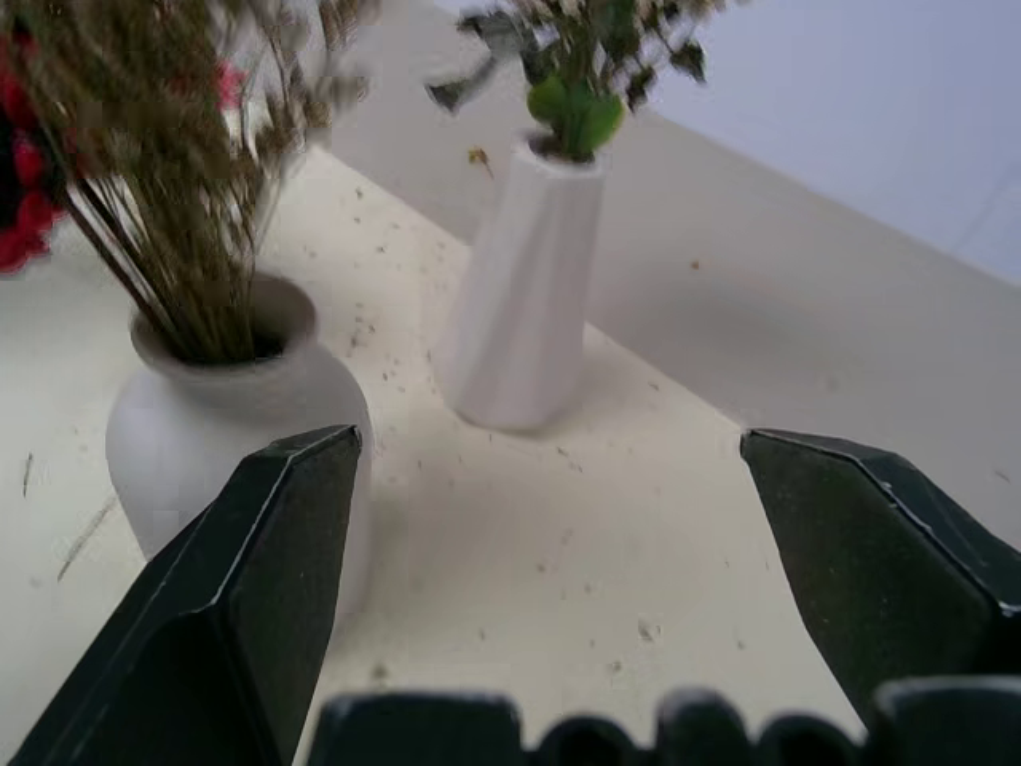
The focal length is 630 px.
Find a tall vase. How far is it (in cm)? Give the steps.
Pixel: (508, 358)
Edges: (470, 265), (585, 310)
Apparent span = √((585 - 470)² + (310 - 265)²) = 123 px
True span ≈ 5.7 cm
Depth = focal length · true span / apparent span = 630 · 5.7 / 123 = 29.2 cm
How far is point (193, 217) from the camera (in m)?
0.143
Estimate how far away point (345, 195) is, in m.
0.460
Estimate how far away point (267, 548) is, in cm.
6.6
